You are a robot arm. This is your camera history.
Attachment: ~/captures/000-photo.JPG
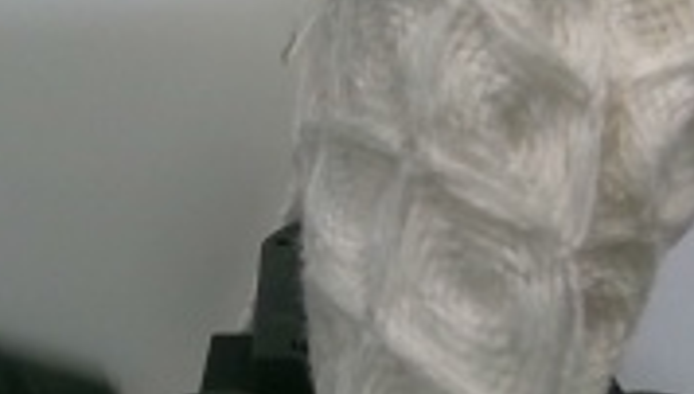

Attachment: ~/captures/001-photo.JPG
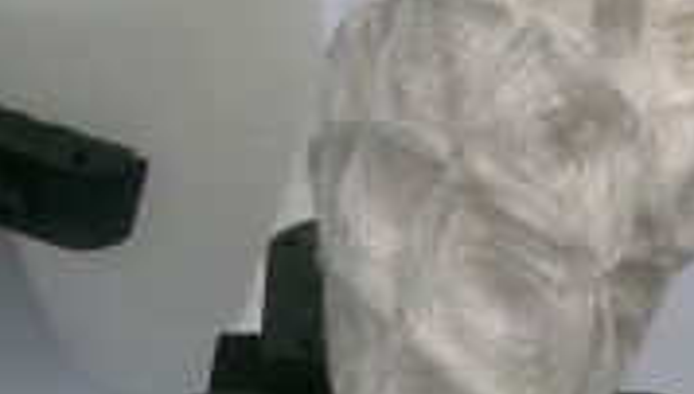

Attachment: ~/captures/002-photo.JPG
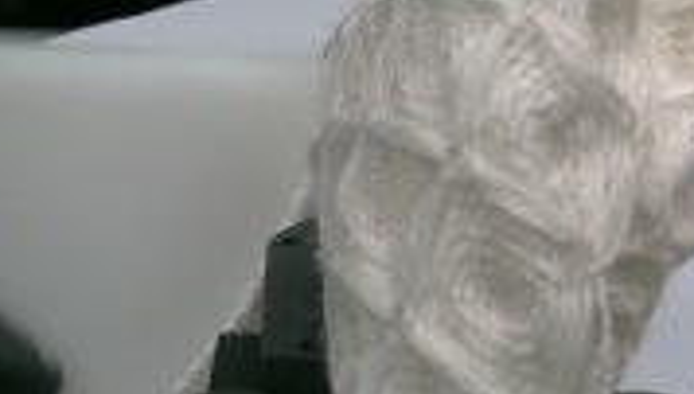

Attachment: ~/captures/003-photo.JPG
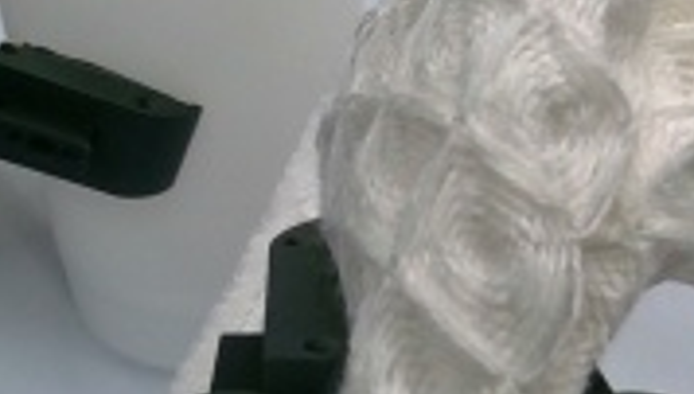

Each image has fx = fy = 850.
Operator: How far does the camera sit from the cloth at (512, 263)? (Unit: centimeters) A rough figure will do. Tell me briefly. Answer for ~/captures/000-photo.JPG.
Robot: About 7 cm.
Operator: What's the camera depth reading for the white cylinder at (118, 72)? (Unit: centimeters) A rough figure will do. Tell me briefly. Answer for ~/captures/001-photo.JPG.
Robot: The depth is 16 cm.
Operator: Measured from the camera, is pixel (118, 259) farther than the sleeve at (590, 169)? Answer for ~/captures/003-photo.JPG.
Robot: yes
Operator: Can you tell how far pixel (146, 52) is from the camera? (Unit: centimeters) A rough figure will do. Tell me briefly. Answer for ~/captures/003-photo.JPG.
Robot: Somewhere near 18 cm.
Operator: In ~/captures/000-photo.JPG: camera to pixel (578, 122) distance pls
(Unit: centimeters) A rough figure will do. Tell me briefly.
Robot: The depth is 7 cm.
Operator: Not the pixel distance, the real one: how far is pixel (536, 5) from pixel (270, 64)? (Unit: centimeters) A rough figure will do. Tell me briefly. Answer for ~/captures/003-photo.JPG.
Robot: Just about 12 cm.
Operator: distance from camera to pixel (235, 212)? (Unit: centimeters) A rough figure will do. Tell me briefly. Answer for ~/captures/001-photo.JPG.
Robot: It's roughly 19 cm from the lens.
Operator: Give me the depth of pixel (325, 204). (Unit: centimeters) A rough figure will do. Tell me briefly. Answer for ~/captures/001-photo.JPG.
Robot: Estimated at 7 cm.
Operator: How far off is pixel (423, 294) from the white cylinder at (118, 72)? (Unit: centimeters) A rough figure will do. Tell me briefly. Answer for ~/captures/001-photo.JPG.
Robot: Around 11 cm.
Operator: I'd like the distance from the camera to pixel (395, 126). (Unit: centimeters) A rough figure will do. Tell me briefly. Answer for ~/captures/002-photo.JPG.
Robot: 7 cm from the camera.
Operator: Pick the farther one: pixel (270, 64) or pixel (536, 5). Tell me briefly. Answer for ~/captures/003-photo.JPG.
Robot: Pixel (270, 64), it's more distant.
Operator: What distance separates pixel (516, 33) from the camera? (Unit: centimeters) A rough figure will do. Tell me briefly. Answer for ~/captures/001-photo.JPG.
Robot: 7 cm from the camera.
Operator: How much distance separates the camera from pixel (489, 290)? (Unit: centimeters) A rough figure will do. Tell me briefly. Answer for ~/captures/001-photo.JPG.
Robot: I'd estimate 7 cm.
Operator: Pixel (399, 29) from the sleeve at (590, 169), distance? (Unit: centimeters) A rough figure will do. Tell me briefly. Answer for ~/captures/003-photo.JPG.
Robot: Close to 2 cm.
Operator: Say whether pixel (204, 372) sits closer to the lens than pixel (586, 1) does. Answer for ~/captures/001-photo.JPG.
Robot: no
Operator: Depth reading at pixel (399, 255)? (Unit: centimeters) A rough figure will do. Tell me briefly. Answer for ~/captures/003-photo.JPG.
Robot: Depth: 7 cm.
